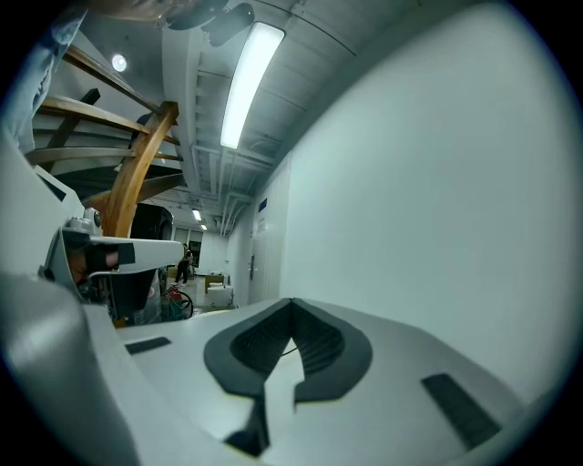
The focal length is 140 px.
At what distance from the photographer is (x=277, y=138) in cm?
131.7

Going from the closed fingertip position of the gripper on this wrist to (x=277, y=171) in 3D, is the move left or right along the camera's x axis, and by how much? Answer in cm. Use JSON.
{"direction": "left", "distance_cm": 14.4}

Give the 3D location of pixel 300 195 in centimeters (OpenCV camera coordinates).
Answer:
(4.4, -21.7, 83.0)

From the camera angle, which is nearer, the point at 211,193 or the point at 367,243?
the point at 367,243

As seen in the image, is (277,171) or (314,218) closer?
(314,218)

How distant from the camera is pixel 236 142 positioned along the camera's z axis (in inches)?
42.19

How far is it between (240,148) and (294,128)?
0.60 m

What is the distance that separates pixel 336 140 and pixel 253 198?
1.63 metres

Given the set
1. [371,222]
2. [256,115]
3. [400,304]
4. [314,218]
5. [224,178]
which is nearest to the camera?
[400,304]

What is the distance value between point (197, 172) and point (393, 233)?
2.24 metres

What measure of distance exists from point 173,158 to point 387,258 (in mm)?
2220

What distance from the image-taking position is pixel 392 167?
1.153 feet

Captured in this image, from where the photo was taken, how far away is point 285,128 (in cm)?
119.7

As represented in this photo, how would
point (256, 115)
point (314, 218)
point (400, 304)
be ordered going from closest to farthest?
point (400, 304), point (314, 218), point (256, 115)

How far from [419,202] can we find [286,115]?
1324 millimetres

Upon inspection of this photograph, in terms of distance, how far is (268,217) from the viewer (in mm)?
1296

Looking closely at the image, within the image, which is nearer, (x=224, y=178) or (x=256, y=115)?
(x=256, y=115)

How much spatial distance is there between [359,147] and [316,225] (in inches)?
15.26

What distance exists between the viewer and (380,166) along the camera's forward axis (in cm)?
38.9

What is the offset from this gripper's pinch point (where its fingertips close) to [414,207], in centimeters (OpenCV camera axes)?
(32.8, -11.5, 18.8)

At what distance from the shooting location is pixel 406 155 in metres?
0.31

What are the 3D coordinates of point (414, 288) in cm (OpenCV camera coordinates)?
(30.9, 14.8, 27.0)

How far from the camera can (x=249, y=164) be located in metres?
1.49

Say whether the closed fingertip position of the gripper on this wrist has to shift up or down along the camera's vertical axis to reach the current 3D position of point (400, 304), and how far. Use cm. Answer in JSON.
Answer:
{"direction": "down", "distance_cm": 14.9}

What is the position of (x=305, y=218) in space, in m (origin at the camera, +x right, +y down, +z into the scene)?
(0.069, -0.063, 0.749)

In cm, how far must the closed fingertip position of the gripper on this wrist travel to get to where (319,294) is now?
54.5

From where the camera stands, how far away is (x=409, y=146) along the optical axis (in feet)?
0.97
